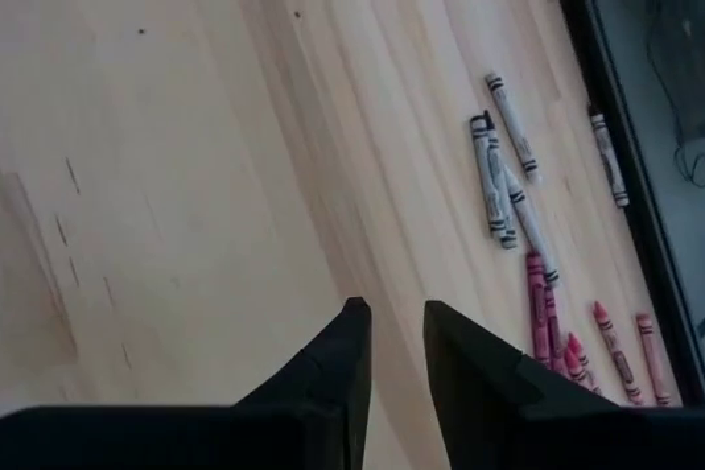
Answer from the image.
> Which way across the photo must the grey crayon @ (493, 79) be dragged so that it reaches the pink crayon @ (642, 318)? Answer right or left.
right
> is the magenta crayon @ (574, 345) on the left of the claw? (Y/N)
N
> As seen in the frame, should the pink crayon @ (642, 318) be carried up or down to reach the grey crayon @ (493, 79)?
up
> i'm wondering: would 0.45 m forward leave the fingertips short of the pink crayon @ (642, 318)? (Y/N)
N
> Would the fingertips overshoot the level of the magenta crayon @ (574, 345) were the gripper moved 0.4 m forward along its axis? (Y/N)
Y
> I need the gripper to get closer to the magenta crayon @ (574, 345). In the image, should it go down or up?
down
